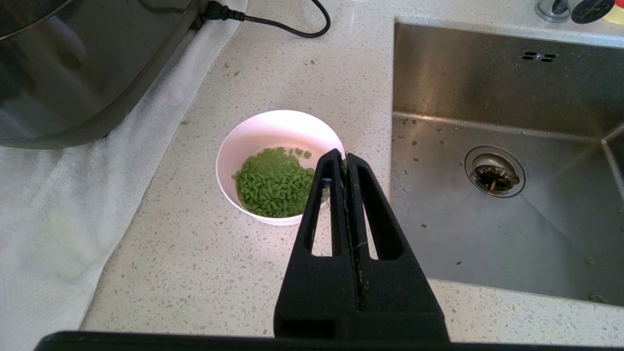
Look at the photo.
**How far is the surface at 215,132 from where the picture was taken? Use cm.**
Looks like 34.9 centimeters.

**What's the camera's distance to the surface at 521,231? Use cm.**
Maybe 49.5 centimeters.

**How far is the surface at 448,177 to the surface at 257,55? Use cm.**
I get 37.2 centimeters.

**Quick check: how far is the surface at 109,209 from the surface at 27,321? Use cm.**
Around 10.6 centimeters, point to point.

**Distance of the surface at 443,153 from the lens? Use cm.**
It's roughly 56.7 centimeters from the lens.

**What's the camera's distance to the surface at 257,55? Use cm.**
The camera is 40.3 centimeters from the surface at 257,55.

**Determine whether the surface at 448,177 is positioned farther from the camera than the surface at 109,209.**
yes

